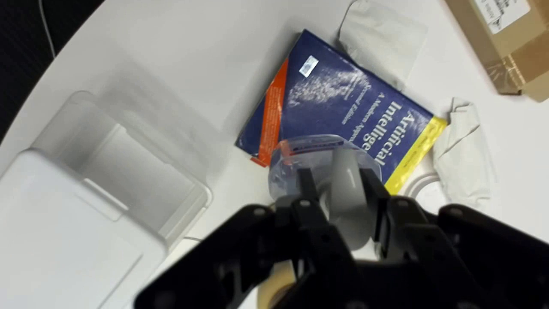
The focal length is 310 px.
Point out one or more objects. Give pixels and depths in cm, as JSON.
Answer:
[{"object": "white cup lid", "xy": [431, 195], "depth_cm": 49.9}]

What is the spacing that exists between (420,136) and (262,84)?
241 mm

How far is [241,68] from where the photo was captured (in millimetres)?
465

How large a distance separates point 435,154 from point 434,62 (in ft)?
0.455

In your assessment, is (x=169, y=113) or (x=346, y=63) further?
(x=169, y=113)

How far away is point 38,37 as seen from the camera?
1137 millimetres

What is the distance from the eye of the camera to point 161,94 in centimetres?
46.7

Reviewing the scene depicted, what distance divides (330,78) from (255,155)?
0.149 m

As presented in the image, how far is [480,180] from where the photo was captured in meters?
0.500

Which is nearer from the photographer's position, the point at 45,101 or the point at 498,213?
the point at 45,101

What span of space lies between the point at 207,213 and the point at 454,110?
0.419m

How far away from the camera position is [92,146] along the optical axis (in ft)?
1.558

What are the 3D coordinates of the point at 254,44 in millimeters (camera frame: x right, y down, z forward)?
(-32, -161, 458)

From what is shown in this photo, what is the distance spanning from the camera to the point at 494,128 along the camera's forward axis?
0.496 meters

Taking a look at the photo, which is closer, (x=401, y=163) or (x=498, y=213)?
(x=401, y=163)

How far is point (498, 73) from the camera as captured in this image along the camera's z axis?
0.456 metres

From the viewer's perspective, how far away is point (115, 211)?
1.162 feet

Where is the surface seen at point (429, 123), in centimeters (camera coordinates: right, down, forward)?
(21.7, -4.5, 44.6)
